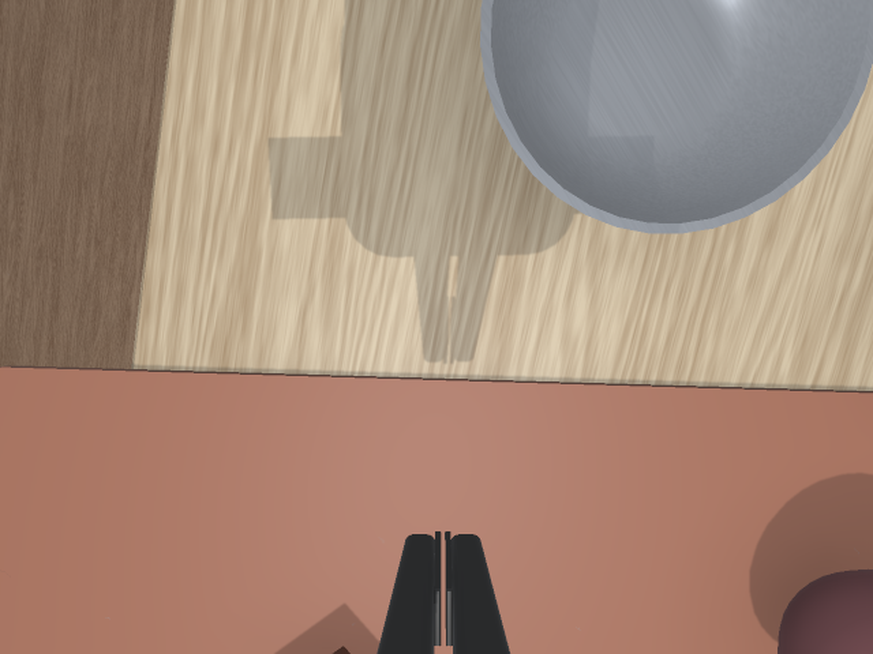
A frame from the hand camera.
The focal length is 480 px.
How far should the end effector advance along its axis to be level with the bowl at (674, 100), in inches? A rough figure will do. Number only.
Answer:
3
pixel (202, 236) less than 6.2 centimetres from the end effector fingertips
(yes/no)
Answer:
no
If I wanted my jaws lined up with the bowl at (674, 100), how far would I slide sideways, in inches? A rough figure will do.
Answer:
right 3
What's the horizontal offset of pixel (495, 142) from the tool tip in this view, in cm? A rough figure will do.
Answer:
right 2
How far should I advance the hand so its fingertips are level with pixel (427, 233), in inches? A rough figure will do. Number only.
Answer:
3
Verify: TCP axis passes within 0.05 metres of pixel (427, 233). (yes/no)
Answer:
no
